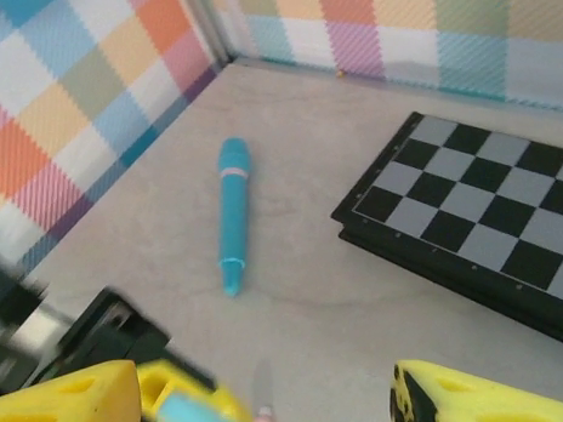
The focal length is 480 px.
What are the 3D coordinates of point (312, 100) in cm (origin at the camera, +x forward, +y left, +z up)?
(73.9, -4.7, 17.2)

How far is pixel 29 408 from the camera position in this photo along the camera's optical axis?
0.226 feet

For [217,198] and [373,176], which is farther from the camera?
[217,198]

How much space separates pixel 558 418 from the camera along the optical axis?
0.224 ft

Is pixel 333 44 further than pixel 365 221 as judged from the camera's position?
Yes

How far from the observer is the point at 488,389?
7.7 centimetres

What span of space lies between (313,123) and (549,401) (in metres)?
0.650

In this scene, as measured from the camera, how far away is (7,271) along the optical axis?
0.161 meters

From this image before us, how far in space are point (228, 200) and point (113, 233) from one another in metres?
0.202

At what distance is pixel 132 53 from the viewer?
0.787m

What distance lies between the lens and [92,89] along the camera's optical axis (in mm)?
751

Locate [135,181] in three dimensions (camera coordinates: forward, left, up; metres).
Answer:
(0.750, 0.234, 0.048)

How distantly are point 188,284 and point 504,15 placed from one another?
487 mm

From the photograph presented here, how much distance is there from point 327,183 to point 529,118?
0.828ft

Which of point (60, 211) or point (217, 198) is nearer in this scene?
point (217, 198)

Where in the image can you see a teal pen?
[234, 217]

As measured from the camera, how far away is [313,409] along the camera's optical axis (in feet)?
1.482

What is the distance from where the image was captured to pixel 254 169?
0.682 metres
